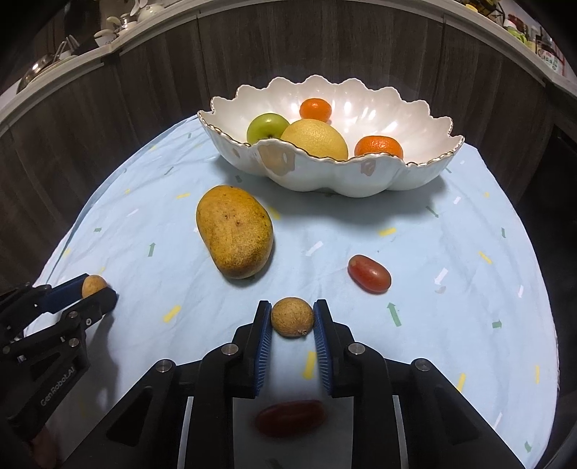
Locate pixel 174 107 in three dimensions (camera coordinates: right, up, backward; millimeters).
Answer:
(-362, 438, -517)

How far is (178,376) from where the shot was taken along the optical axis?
6.4 cm

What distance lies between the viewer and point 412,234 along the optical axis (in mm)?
158

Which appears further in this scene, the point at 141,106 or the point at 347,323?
the point at 141,106

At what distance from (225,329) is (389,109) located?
331mm

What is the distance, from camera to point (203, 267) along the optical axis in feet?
0.485

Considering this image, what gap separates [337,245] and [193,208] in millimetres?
130

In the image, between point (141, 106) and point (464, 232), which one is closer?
point (464, 232)

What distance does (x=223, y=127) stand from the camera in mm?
210

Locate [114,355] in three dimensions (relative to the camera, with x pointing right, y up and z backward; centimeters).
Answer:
(-12.0, -7.2, -10.2)

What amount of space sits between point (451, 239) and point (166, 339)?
0.223 meters

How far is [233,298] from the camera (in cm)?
13.3

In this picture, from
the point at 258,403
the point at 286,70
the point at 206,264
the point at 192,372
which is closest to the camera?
the point at 192,372

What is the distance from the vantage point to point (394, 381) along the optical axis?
6.2 centimetres

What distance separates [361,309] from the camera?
12.4 centimetres

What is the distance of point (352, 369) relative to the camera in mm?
70

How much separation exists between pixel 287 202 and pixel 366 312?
0.357ft
